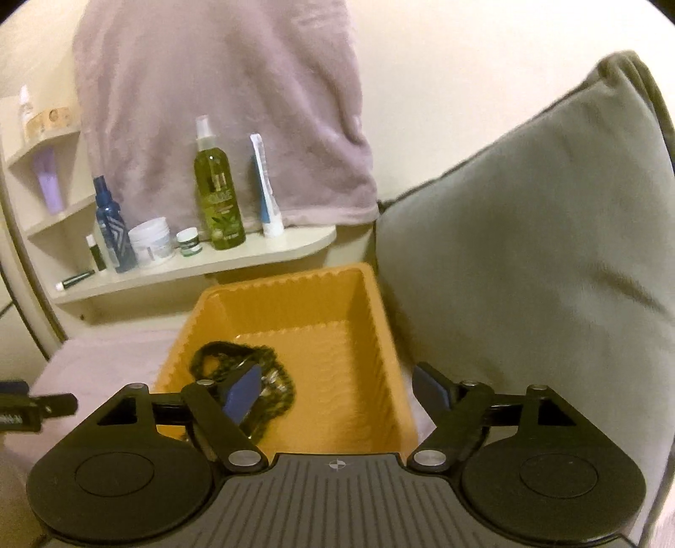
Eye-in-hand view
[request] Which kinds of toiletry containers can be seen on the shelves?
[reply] Bottles, tubes and small jars
[request] The tray seen at (350, 295) is how far from the grey cushion seen at (527, 261)? Reply in plain English.
[reply] The distance separating the grey cushion seen at (527, 261) and the tray seen at (350, 295) is roughly 23.2 cm.
[request] Give the depth of the tray seen at (350, 295) relative to the camera. Reply in plain English.
[reply] By my estimate, the tray seen at (350, 295) is 37.1 cm from the camera.
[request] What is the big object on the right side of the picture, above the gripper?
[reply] It is a grey cushion.
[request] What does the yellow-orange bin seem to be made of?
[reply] Plastic
[request] Give me the depth of the pink towel seen at (220, 110). Reply in plain English.
[reply] The range from the camera to the pink towel seen at (220, 110) is 34.3 cm.
[request] Going by depth from the camera, is pixel (389, 94) the nearer one relative to the grey cushion seen at (527, 261)?
[reply] No
